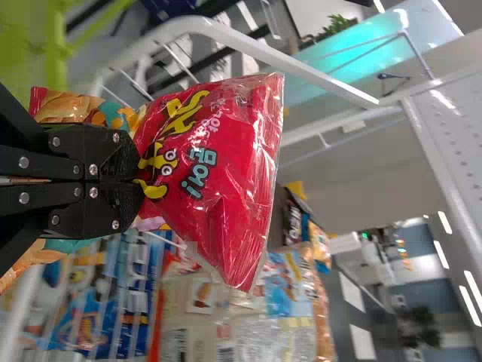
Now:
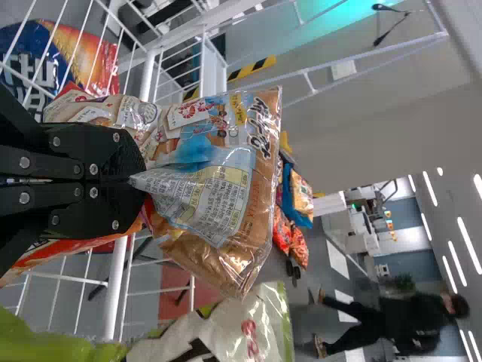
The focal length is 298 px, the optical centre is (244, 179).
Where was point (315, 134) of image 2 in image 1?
[329, 184]
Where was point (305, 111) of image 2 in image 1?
[318, 163]
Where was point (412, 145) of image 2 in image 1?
[421, 192]
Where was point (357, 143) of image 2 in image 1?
[368, 191]
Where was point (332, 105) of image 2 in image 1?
[343, 157]
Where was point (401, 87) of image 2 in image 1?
[407, 141]
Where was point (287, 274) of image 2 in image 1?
hidden
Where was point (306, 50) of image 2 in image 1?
[316, 104]
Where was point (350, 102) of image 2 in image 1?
[360, 155]
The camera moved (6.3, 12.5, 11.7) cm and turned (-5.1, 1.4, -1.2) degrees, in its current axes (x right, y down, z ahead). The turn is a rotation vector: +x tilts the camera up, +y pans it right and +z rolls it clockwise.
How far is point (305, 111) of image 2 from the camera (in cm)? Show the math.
In image 1: (318, 163)
Lens distortion: small
Corrected for the turn = (318, 163) rotated by (5.1, -1.4, 1.2) degrees = (312, 138)
Shift in y = 138 − 111 = 27 px
Pixels from centre = 138 − 179 = -41 px
Depth = (focal length × move down − pixels from centre × move ahead) ÷ shift = (298 × 12.5 − (-41) × 11.7) ÷ 27 = (3725 − (-479.7)) ÷ 27 = 4204.7 ÷ 27 = 155.7 cm
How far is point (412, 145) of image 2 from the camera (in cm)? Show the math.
In image 1: (421, 192)
Lens distortion: small
Corrected for the turn = (421, 192) rotated by (5.1, -1.4, 1.2) degrees = (411, 169)
Shift in y = 169 − 145 = 24 px
Pixels from centre = 169 − 179 = -10 px
Depth = (focal length × move down − pixels from centre × move ahead) ÷ shift = (298 × 12.5 − (-10) × 11.7) ÷ 24 = (3725 − (-117)) ÷ 24 = 3842 ÷ 24 = 160.1 cm
